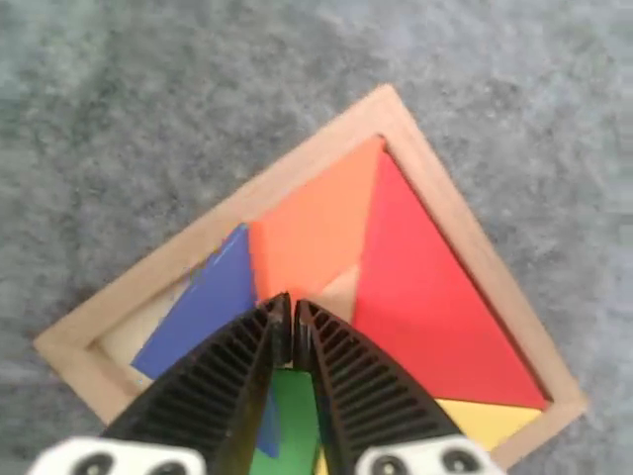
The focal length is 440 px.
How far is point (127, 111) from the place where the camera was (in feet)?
0.402

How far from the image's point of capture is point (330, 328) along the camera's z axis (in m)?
0.112

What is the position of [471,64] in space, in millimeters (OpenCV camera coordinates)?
(43, -51, 133)

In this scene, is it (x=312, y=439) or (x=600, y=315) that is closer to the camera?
(x=312, y=439)

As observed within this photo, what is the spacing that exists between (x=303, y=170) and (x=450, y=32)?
0.197 feet

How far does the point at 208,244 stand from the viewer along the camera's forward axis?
125 millimetres

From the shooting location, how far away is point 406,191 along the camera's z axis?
0.416 feet

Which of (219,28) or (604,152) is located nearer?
(219,28)

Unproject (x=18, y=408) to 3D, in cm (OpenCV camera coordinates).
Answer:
(-9.0, 5.0, 13.0)

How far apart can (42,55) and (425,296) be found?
12.4cm

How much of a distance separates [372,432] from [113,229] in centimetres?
9.1

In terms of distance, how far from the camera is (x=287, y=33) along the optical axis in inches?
4.92

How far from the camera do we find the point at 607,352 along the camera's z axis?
0.153m

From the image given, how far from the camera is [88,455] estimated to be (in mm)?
70

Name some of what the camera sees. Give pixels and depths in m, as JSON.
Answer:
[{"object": "tray", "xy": [459, 233], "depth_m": 0.131}]

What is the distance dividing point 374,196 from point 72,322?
0.298 feet

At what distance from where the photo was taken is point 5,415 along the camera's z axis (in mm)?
130
